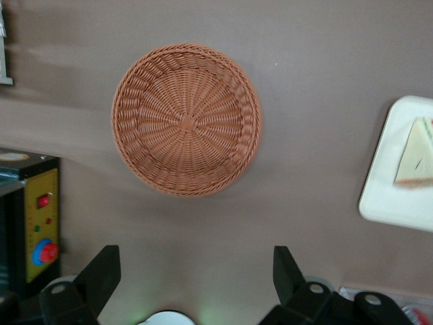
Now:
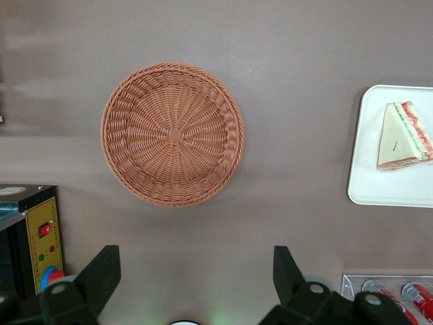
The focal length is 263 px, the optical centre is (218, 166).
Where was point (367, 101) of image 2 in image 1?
[395, 112]
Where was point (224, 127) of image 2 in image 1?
[240, 120]
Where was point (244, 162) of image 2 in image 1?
[256, 159]
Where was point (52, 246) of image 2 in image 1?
[49, 219]
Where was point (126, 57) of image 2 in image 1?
[148, 32]
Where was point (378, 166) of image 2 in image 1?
[395, 182]
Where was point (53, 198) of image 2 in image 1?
[56, 169]
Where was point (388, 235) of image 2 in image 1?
[394, 255]
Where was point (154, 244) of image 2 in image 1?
[152, 230]
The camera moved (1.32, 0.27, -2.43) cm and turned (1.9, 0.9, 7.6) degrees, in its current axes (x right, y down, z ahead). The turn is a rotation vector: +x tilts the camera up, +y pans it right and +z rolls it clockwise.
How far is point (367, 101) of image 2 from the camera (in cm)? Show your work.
In image 1: (395, 112)
Lens distortion: small
Without the rotation = (395, 112) rotated by (-1.9, -0.9, -7.6) degrees = (380, 99)
Disparity in x = 380 - 367 = 13 px
Pixels from centre = 380 - 218 = 162 px
Depth = (focal length * move right - pixels from centre * move ahead) / disparity = (263 * 1.32 - 162 * (-2.43)) / 13 = (347.16 - (-393.66)) / 13 = 740.82 / 13 = 57.0 cm
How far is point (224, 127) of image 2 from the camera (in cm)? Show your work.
In image 1: (240, 120)
Lens distortion: small
Without the rotation = (240, 120) rotated by (-1.9, -0.9, -7.6) degrees = (230, 127)
Disparity in x = 230 - 224 = 6 px, too small to triangulate
Depth ~ 56.5 cm
